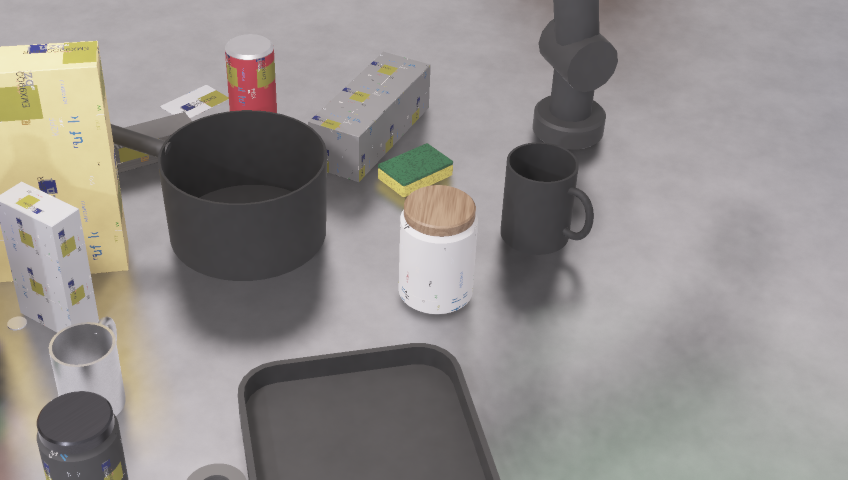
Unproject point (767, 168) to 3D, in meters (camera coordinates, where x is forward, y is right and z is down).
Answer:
(1.657, 0.472, -0.098)

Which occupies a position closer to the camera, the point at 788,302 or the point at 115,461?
the point at 115,461

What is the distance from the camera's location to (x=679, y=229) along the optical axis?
1.542 m

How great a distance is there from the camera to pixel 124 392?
1271 mm

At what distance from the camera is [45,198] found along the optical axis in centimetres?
127.9

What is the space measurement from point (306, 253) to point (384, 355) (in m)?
0.208

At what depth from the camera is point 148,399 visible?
1.278 metres

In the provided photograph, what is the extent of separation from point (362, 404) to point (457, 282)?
187mm

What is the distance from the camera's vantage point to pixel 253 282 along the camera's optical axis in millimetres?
1433

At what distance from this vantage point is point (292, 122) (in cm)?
150.7

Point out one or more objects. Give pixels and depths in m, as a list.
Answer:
- jar [80,439]: 1.064 m
- box [47,258]: 1.280 m

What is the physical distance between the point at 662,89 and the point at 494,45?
275 mm

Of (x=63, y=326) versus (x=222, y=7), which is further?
(x=222, y=7)

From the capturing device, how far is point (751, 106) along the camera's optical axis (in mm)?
1784

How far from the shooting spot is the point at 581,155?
1667 millimetres

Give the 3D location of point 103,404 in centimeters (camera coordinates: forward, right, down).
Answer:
(109.8, -29.2, 15.0)

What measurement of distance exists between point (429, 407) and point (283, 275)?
0.276 meters

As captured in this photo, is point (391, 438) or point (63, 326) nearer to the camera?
point (391, 438)
